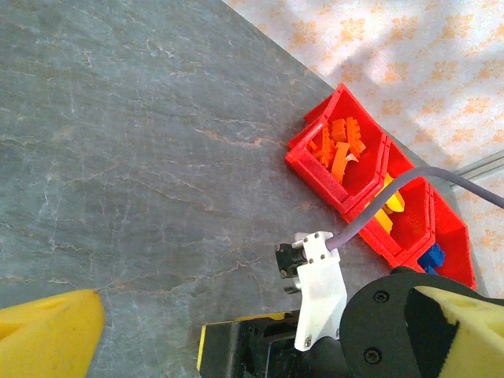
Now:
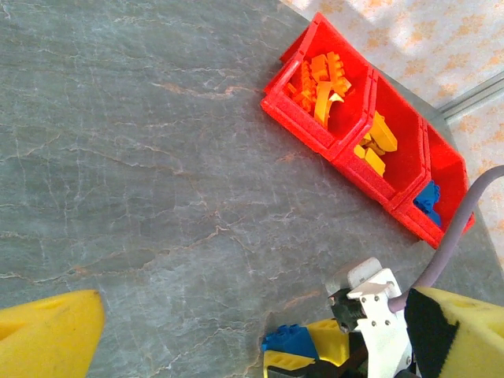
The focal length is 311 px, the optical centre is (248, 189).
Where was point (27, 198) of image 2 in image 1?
[84, 216]
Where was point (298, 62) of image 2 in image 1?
[322, 124]
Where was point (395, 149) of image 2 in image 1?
[403, 210]
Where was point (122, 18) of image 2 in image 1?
[176, 72]
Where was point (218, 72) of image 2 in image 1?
[250, 124]
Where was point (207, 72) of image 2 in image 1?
[241, 123]
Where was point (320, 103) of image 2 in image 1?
[337, 161]
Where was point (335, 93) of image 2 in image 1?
[351, 153]
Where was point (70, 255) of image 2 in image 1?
[112, 271]
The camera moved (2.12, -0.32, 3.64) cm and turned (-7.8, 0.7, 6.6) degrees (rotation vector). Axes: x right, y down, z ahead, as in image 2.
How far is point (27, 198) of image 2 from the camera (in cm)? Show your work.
Same point in image 1: (84, 216)
Lens distortion: small
Corrected for the turn = (84, 216) rotated by (7.8, -0.7, -6.6) degrees = (82, 193)
Shift in x = 82 - 27 = 55 px
Pixels from centre = 82 - 248 = -166 px
Depth = (focal length * move right - pixels from centre * move ahead) / shift = (311 * 2.12 - (-166) * 3.64) / 55 = (659.32 - (-604.24)) / 55 = 1263.56 / 55 = 23.0 cm
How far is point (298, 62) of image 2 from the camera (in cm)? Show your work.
Same point in image 1: (322, 124)
Lens distortion: small
Corrected for the turn = (322, 124) rotated by (7.8, -0.7, -6.6) degrees = (310, 70)
Shift in x = 310 - 298 = 12 px
Pixels from centre = 310 - 248 = 62 px
Depth = (focal length * move right - pixels from centre * move ahead) / shift = (311 * 2.12 - 62 * 3.64) / 12 = (659.32 - 225.68) / 12 = 433.64 / 12 = 36.1 cm
